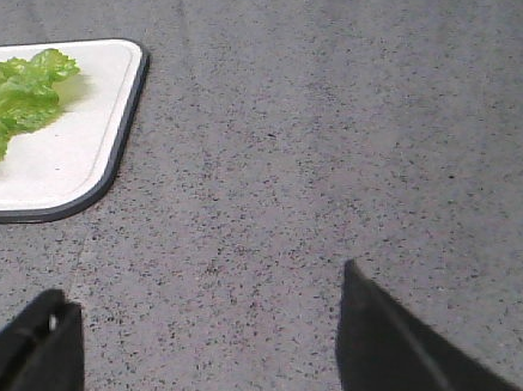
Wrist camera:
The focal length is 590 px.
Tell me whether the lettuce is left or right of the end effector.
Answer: left
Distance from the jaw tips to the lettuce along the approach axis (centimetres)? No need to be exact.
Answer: 37cm
